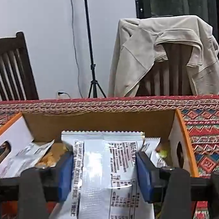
What distance is there between the spot at pixel (44, 91) and the silver-white snack packet near (108, 167) in centimeters? -> That's roughly 143.4 centimeters.
which is nearer, the spot at pixel (2, 71) or the silver-white snack packet near (108, 167) -> Looks like the silver-white snack packet near (108, 167).
Please report the distance between the lens and the spot at pixel (191, 151). I need it in centimeters. -> 30.1 centimeters.
the camera and the spot at pixel (70, 51) more than 300 centimeters apart? Return a boolean. -> False
Give the depth of the spot at pixel (86, 29) relative to the camera. I need it in centimeters. -> 181.3 centimeters, roughly.
Distance between the spot at pixel (70, 51) and the spot at pixel (185, 22) please
I need it in centimeters. -> My estimate is 101.7 centimeters.
